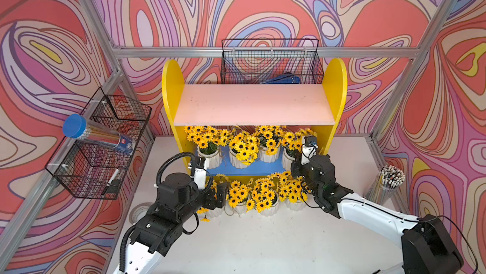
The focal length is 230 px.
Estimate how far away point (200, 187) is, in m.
0.62
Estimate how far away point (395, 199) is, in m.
1.01
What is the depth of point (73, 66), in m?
0.73
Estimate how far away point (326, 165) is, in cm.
63.7
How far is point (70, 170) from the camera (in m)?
0.67
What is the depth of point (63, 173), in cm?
64.5
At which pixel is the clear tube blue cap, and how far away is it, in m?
(75, 126), 0.640 m
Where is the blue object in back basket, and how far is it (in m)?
(287, 78), 0.903 m
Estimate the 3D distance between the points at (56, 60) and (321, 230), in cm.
102.2
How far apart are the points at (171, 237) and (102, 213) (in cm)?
53.8
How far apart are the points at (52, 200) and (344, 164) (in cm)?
110.0
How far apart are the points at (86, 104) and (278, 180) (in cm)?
68.8
